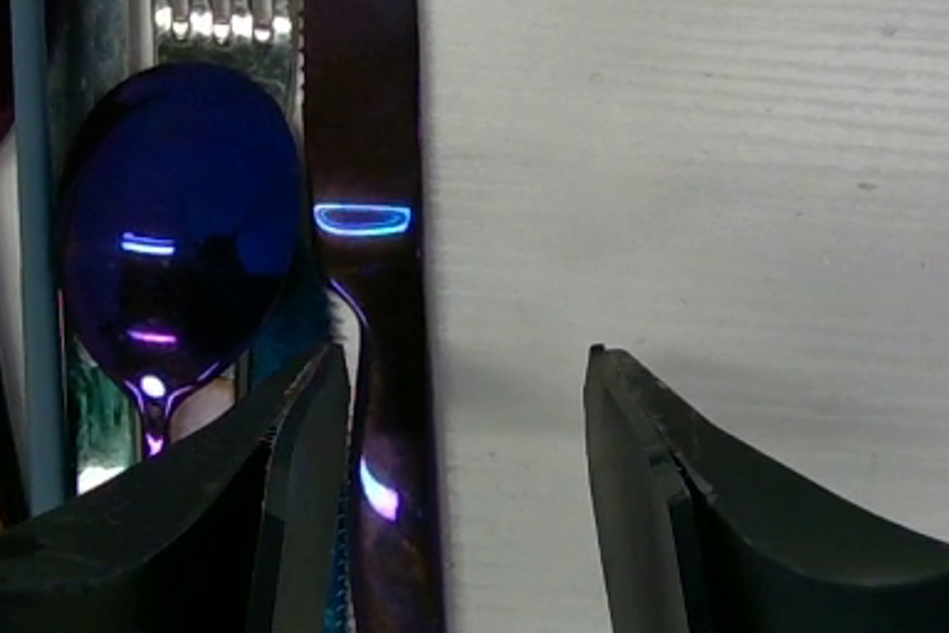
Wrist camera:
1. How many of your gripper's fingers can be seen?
Two of my gripper's fingers can be seen.
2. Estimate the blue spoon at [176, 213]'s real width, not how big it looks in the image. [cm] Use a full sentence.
A grasp on the blue spoon at [176, 213] requires a jaw opening of about 5.0 cm.
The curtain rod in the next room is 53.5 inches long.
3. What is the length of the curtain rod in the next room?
53.5 inches
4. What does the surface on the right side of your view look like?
Pale grey-white with faint grain lines
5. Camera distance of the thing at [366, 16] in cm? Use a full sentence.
From the look of it, the thing at [366, 16] is 16.0 cm from the camera.
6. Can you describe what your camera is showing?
My open gripper is over a pale surface, with a shiny dark blue spoon and other glossy, dark-coloured metal cutlery on the left.
